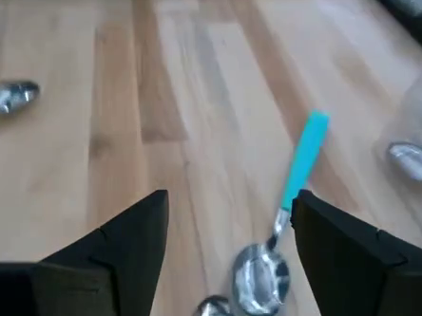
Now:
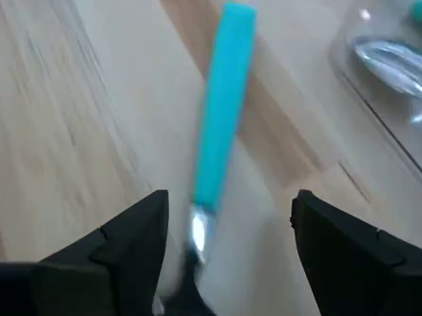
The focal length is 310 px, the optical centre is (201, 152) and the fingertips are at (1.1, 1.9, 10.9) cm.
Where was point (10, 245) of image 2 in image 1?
[198, 217]
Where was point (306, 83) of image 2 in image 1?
[356, 164]
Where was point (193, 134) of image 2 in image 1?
[284, 177]
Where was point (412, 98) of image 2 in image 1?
out of view
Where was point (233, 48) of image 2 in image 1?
[314, 137]
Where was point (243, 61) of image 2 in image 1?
[319, 142]
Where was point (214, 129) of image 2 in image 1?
[297, 176]
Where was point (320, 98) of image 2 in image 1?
[363, 174]
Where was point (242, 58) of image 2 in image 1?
[318, 140]
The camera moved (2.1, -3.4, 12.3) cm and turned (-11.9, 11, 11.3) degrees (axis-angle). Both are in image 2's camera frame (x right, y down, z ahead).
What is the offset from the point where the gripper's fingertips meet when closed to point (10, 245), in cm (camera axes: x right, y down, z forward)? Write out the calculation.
In image 1: (198, 217)
Lens distortion: small
With the camera's turn undone = (198, 217) rotated by (11.9, -11, -11.3) degrees = (145, 158)
Disparity in x = 145 − 10 = 135 px
Pixels from centre = 145 − 201 = -56 px
Depth = (focal length × move right − pixels from centre × move ahead) ÷ disparity = (310 × 2.1 − (-56) × 12.3) ÷ 135 = (651 − (-688.8)) ÷ 135 = 1339.8 ÷ 135 = 9.9 cm
Right of the camera = (x − centre x) × depth ÷ focal length = (10 − 201) × 9.9 ÷ 310 = -6.1 cm
Down from the camera = (y − centre y) × depth ÷ focal length = (245 − 152) × 9.9 ÷ 310 = 3.0 cm
From the fingertips = (right, down, depth) − fingertips = (-6.1, 3.0, 9.9) − (1.1, 1.9, 10.9) = (-7.2, 1.1, -1.0) cm
Between the fingers? no
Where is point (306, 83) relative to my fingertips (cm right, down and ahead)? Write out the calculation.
In image 1: (356, 164)
Lens distortion: small, but the parallax is too slight for a reliable depth
Estimated depth ≈ 15.7 cm
Right of the camera = (x − centre x) × depth ÷ focal length = (306 − 201) × 15.7 ÷ 310 = 5.3 cm
Down from the camera = (y − centre y) × depth ÷ focal length = (83 − 152) × 15.7 ÷ 310 = -3.5 cm
From the fingertips = (right, down, depth) − fingertips = (5.3, -3.5, 15.7) − (1.1, 1.9, 10.9) = (4.2, -5.4, 4.8) cm
Between the fingers? no
